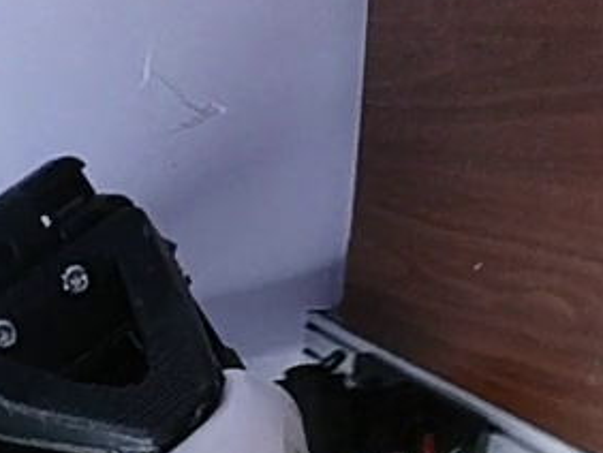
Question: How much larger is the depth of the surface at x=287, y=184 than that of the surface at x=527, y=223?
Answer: 25.6 centimetres

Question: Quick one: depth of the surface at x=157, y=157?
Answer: 71.1 centimetres

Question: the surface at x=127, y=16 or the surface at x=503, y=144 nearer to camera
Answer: The surface at x=503, y=144

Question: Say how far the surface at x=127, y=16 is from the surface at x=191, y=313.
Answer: 60.8 centimetres

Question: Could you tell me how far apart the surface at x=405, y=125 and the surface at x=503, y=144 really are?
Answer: 13.6 centimetres

